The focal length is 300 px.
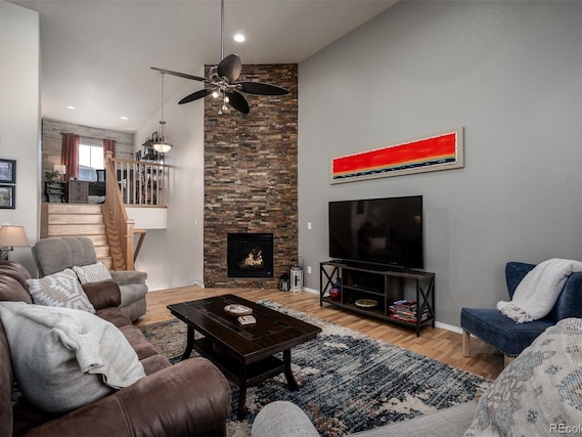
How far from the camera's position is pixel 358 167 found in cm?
414

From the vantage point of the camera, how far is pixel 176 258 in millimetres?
6068

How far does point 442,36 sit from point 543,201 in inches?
81.1

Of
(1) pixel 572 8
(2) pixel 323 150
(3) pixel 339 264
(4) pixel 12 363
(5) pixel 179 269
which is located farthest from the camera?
(5) pixel 179 269

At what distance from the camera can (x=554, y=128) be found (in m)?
2.56

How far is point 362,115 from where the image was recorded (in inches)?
163

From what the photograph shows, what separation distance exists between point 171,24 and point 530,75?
4306 millimetres

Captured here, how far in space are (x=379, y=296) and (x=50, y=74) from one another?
22.7 feet

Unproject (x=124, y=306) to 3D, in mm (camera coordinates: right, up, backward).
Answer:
(-1771, -934, -3146)

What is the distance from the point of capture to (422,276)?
314 cm

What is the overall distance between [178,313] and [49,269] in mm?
1663

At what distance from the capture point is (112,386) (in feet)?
3.52

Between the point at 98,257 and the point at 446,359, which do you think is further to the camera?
the point at 98,257

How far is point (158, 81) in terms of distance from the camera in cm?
589

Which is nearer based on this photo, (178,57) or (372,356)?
(372,356)

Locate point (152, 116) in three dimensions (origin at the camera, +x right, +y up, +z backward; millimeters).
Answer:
(-3664, 2710, -7861)

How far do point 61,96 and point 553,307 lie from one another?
8906 millimetres

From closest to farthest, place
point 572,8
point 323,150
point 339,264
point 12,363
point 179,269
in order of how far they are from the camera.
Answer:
point 12,363 → point 572,8 → point 339,264 → point 323,150 → point 179,269

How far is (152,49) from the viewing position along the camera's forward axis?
4765 mm

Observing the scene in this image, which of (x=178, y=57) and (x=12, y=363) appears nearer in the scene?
(x=12, y=363)

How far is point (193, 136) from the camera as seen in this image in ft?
18.5

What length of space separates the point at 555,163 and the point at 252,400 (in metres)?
3.07

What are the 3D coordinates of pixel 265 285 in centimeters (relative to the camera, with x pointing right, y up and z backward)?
(-44, -113, -508)
